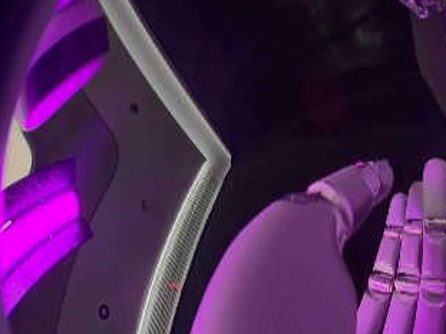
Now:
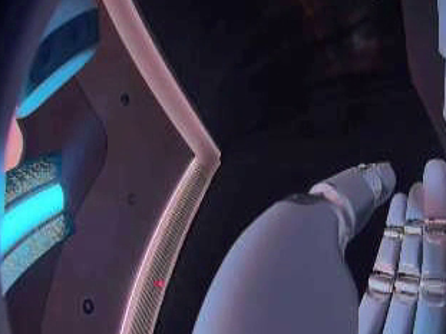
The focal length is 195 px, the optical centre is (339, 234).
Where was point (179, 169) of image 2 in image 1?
[191, 174]
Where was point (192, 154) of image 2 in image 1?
[203, 158]
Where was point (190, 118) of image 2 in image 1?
[199, 123]
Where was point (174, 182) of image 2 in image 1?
[185, 187]
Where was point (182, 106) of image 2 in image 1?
[191, 112]
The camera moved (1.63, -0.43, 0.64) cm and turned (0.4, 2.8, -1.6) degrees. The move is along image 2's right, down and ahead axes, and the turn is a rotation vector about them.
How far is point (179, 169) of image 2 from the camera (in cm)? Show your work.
Same point in image 1: (191, 174)
Lens distortion: too large to triangulate
Depth ~ 108.8 cm
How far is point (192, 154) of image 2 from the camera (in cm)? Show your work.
Same point in image 1: (203, 158)
Lens distortion: too large to triangulate
Depth ~ 115.8 cm
